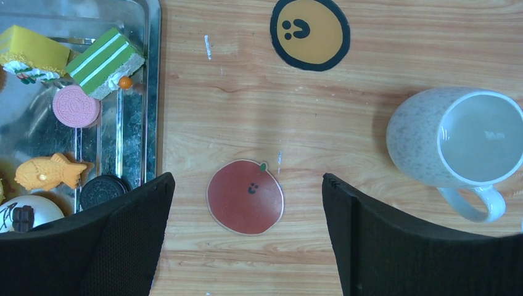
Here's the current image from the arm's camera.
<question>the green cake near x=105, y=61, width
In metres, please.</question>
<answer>0.038 m</answer>
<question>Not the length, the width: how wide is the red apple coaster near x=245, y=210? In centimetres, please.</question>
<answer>8.0 cm</answer>
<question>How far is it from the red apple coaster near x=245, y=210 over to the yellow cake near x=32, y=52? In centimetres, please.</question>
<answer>25.7 cm</answer>
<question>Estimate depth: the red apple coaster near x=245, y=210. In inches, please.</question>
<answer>11.6 in</answer>
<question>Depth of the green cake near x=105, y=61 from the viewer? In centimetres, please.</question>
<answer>25.4 cm</answer>
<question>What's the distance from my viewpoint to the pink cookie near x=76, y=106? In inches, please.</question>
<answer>10.8 in</answer>
